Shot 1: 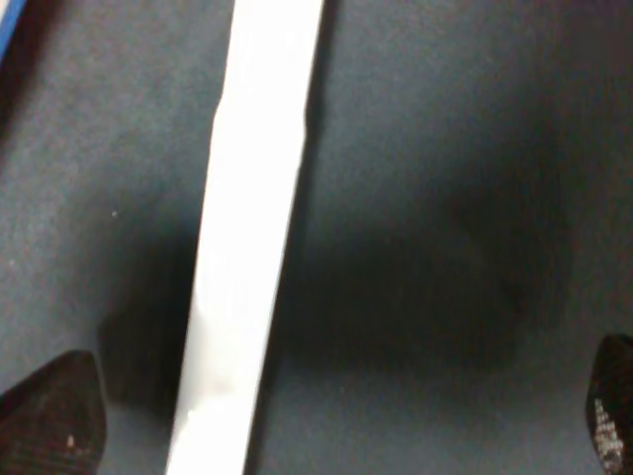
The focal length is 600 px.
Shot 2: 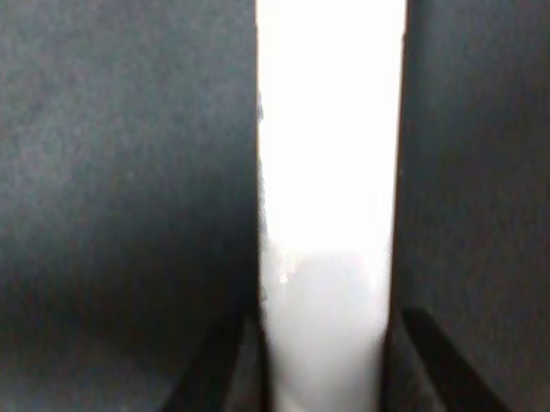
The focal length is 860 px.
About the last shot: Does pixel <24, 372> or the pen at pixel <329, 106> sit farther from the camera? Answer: Pixel <24, 372>.
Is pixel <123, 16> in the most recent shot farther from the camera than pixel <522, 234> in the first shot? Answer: No.
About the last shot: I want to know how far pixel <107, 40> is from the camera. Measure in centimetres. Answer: About 10.4cm.
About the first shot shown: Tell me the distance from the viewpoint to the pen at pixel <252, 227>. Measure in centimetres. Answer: About 11.2cm.
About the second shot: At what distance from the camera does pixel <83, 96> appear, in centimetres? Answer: About 10.7cm.
